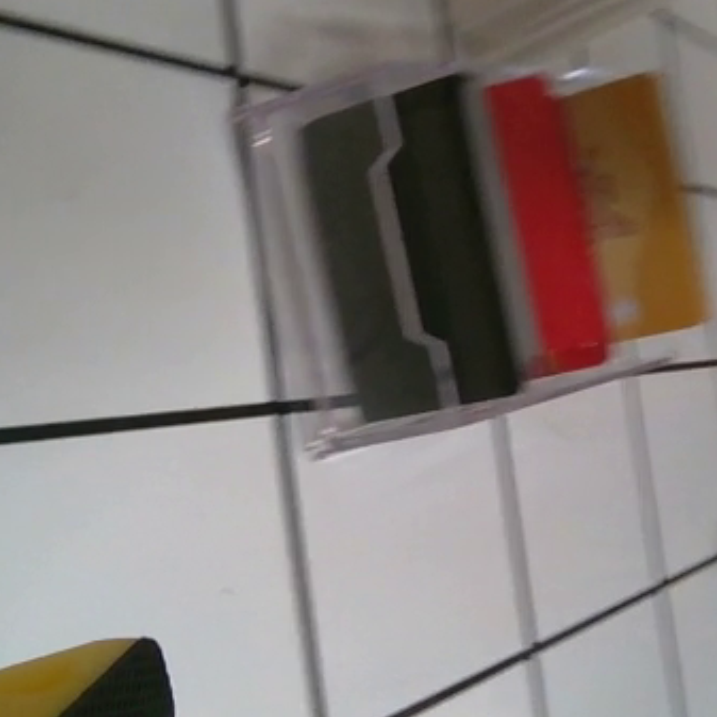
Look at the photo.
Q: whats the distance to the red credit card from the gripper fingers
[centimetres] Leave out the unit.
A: 18.4
